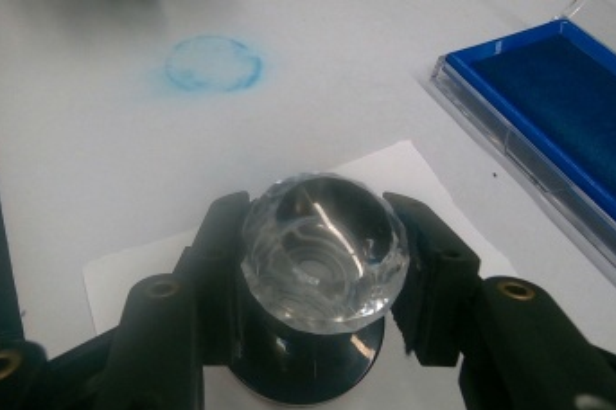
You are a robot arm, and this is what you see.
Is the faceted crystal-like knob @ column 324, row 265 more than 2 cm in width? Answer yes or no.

yes

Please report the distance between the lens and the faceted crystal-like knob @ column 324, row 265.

8.4 cm

